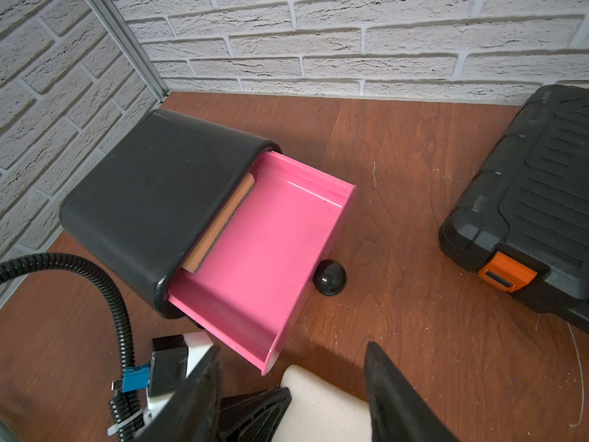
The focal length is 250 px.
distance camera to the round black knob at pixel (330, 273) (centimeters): 23.9
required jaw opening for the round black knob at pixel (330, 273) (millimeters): 32
